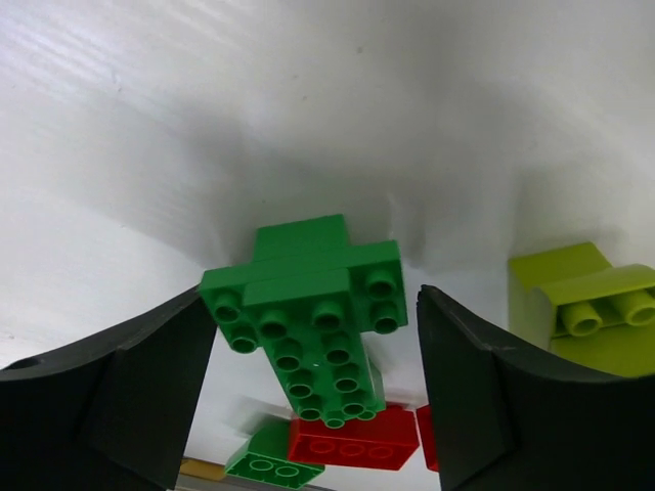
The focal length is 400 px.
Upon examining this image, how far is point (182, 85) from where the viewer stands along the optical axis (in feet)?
0.371

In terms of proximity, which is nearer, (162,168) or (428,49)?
(428,49)

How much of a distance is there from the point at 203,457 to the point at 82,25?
0.250m

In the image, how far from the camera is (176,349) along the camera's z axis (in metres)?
0.112

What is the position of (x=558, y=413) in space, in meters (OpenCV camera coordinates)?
(0.030, 0.022, 0.052)

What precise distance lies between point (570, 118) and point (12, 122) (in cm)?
16.8

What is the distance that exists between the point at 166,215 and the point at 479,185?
108 mm

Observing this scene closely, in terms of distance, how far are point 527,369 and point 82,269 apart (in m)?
0.157

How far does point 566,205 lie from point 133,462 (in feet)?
0.497

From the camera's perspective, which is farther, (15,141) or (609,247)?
(609,247)

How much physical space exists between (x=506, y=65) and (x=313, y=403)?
127mm

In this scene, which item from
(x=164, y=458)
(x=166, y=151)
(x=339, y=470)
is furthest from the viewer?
(x=339, y=470)

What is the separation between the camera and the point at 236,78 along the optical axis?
112mm

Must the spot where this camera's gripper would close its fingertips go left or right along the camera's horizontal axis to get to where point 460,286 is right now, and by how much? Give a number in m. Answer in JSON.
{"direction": "right", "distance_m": 0.060}

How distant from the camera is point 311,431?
0.196 metres

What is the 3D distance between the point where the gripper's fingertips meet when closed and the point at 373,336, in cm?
5.0

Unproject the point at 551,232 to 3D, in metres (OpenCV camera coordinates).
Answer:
(0.083, -0.006, 0.148)

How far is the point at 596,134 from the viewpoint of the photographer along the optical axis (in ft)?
0.407

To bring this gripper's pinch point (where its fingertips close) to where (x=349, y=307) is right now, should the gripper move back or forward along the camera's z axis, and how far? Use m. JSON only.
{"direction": "back", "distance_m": 0.037}

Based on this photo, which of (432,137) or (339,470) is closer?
(432,137)

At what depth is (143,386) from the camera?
0.308ft

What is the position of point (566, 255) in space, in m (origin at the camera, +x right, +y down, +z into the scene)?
(0.089, 0.002, 0.149)

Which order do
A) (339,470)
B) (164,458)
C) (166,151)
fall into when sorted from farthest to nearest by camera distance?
(339,470), (166,151), (164,458)

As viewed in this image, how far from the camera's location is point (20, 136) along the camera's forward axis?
4.78 inches

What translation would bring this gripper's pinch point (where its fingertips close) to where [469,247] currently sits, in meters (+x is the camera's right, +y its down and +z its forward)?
(0.060, -0.017, 0.002)

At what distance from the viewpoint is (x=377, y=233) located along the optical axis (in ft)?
0.482

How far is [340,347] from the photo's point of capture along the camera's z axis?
0.120 meters
